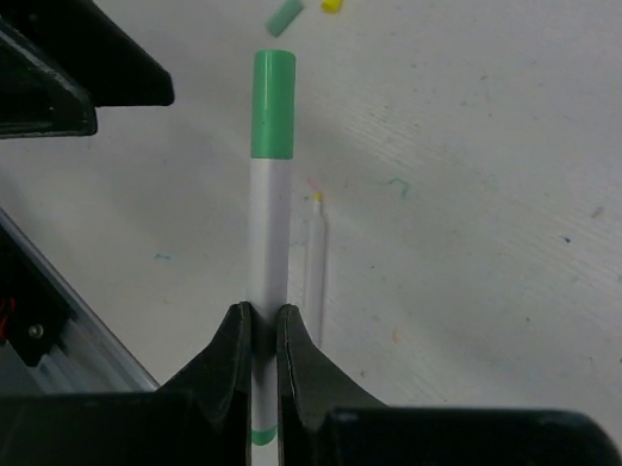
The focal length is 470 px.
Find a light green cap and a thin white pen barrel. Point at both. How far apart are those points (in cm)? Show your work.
Light green cap: at (274, 63), depth ≈ 12.7 cm
Thin white pen barrel: at (268, 175), depth ≈ 13.2 cm
Offset across the image ≈ 3.0 cm
Depth offset = 13.2 − 12.7 = 0.5 cm
Total distance = √(offset across the image² + depth offset²) = √(3.0² + 0.5²) = 3.0 cm
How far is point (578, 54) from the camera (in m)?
0.26
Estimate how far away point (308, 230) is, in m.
0.32
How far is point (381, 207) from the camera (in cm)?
30.3
